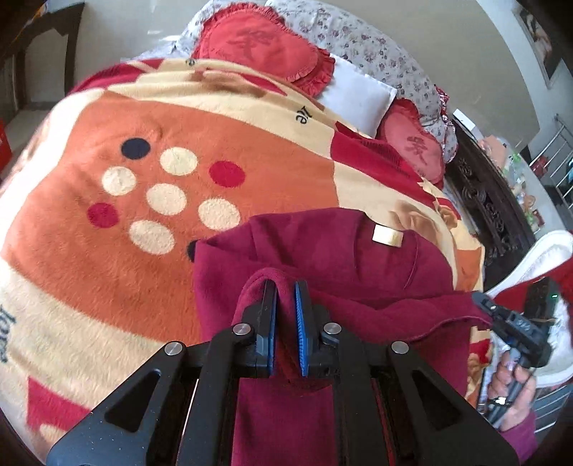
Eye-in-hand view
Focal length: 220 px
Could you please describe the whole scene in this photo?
A maroon long-sleeved garment lies on a bed with a colourful orange, cream and red cover, with one sleeve folded across its front. Several pillows are piled at the far end of the bed, and part of a white chair is visible on the right. Black and blue gripper arms reach in from the bottom, and a hand is visible at the right edge.
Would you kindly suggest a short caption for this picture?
Folding a garment on a bed
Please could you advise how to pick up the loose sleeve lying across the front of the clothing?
Pinch it gently near the cuff
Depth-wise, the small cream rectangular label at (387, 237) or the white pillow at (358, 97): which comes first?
the small cream rectangular label
